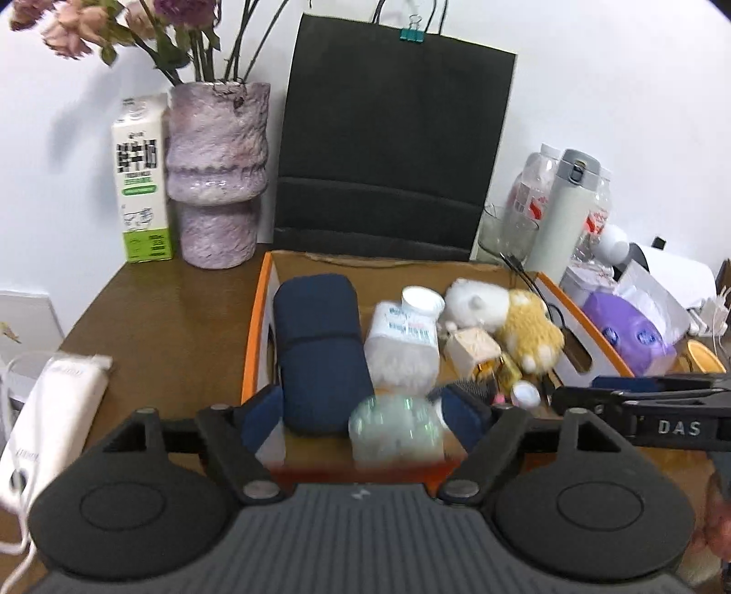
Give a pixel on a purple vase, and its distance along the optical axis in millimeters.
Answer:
(215, 174), 341 millimeters

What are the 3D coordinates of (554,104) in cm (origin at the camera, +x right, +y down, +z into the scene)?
(30.7, -32.0, 41.3)

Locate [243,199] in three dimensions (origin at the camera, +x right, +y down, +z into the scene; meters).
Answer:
(-0.140, -0.125, 0.374)

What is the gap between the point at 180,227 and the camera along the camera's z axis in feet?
1.329

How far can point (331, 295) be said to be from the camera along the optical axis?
0.287 meters

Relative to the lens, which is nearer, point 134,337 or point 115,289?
point 134,337

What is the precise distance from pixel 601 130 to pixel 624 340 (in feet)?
1.246

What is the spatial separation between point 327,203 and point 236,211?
116mm

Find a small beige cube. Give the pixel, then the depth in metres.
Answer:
(473, 350), 0.304 metres

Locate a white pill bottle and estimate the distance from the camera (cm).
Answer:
(402, 338), 28.6 cm

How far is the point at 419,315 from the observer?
30.9 cm

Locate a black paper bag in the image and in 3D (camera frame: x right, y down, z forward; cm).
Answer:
(393, 137), at (3.5, -18.9, 35.2)

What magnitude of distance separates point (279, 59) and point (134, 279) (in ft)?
1.149

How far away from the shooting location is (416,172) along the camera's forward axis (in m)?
0.373

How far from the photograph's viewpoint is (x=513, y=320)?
12.60 inches

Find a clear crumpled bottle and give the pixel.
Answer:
(396, 430)

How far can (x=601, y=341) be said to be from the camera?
11.14 inches

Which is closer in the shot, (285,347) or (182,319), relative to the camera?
(285,347)

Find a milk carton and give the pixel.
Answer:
(142, 178)

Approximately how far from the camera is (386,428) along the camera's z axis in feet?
0.645

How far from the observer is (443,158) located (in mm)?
364

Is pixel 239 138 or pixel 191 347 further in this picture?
pixel 239 138

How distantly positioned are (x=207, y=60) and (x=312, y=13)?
0.566ft
